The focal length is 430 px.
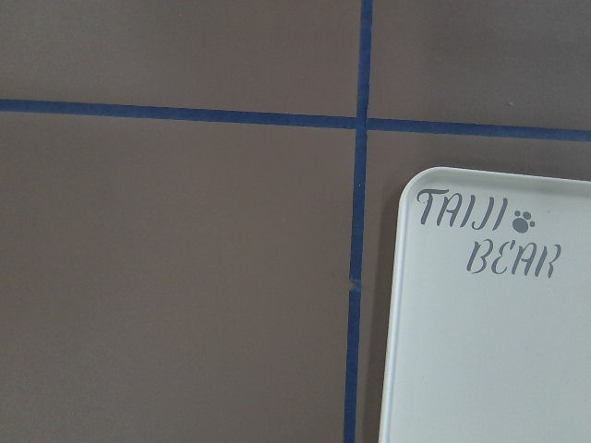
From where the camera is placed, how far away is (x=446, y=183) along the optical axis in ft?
1.186

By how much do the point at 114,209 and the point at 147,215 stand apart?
0.027 metres

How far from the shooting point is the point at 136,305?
0.354 meters

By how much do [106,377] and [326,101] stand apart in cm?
29.2

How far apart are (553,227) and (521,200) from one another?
0.037m

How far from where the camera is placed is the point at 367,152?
362 millimetres

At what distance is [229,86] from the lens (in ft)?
1.170

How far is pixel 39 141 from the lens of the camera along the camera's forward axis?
0.350m

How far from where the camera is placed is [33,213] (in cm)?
35.0

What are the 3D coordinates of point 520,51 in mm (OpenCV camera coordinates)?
(193, -149, 368)

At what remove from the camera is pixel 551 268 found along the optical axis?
1.204 feet

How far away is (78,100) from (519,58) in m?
0.373

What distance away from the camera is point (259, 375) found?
35.8 cm

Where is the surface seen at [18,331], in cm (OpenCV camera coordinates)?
(-22.7, 8.8, 35.0)

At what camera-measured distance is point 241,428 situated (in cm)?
35.8

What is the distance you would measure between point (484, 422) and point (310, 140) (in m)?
0.280

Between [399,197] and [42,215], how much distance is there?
0.968 ft

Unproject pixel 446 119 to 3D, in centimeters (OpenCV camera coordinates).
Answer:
(12.8, -8.9, 36.5)
